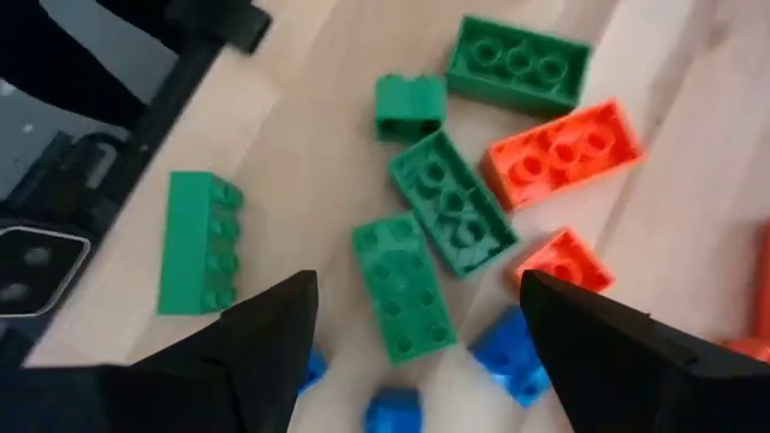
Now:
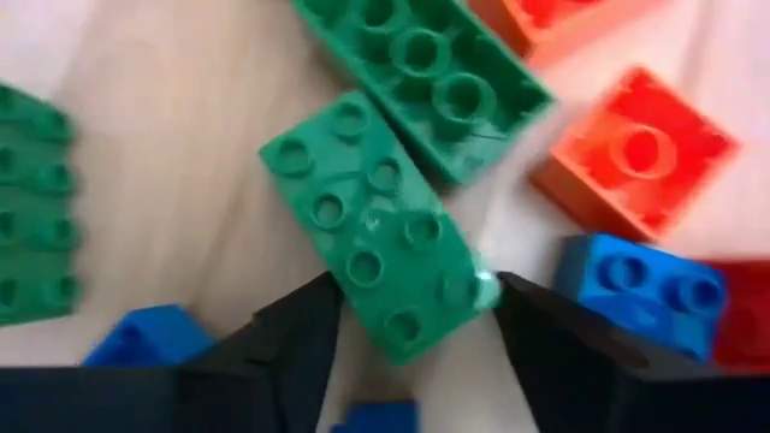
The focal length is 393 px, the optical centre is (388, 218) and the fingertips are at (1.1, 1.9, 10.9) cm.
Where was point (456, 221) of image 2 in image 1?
[444, 298]
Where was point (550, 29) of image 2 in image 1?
[526, 201]
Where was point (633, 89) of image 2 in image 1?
[563, 241]
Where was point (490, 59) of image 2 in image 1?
[490, 215]
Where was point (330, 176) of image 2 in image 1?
[385, 256]
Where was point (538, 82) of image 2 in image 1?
[512, 231]
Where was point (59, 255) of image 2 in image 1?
[228, 275]
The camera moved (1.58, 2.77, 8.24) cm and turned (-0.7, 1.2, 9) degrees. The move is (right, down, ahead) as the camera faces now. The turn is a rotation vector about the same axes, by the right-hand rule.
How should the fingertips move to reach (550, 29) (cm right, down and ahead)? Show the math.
Match in image 1: (526, 201)
Lens distortion: small
Corrected for the turn = (526, 201) rotated by (0.7, -1.2, -9) degrees = (512, 176)
Disparity in y = 176 − 29 = 147 px
Pixels from centre = 176 − 218 = -42 px
Depth = (focal length × move down − pixels from centre × move ahead) ÷ disparity = (393 × 2.77 − (-42) × 8.24) ÷ 147 = (1088.61 − (-346.08)) ÷ 147 = 1434.69 ÷ 147 = 9.8 cm
Right of the camera = (x − centre x) × depth ÷ focal length = (550 − 388) × 9.8 ÷ 393 = 4.0 cm
Down from the camera = (y − centre y) × depth ÷ focal length = (29 − 218) × 9.8 ÷ 393 = -4.7 cm
From the fingertips = (right, down, depth) − fingertips = (4.0, -4.7, 9.8) − (1.1, 1.9, 10.9) = (2.9, -6.6, -1.1) cm
Would the fingertips close on that exact spot? no
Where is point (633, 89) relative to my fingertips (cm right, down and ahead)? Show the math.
Match in image 1: (563, 241)
Lens distortion: small
Corrected for the turn = (563, 241) rotated by (0.7, -1.2, -9) degrees = (554, 209)
Disparity in y = 209 − 89 = 120 px
Pixels from centre = 209 − 218 = -9 px
Depth = (focal length × move down − pixels from centre × move ahead) ÷ disparity = (393 × 2.77 − (-9) × 8.24) ÷ 120 = (1088.61 − (-74.16)) ÷ 120 = 1162.77 ÷ 120 = 9.7 cm
Right of the camera = (x − centre x) × depth ÷ focal length = (633 − 388) × 9.7 ÷ 393 = 6.0 cm
Down from the camera = (y − centre y) × depth ÷ focal length = (89 − 218) × 9.7 ÷ 393 = -3.2 cm
From the fingertips = (right, down, depth) − fingertips = (6.0, -3.2, 9.7) − (1.1, 1.9, 10.9) = (4.9, -5.1, -1.2) cm
Would the fingertips close on that exact spot? no
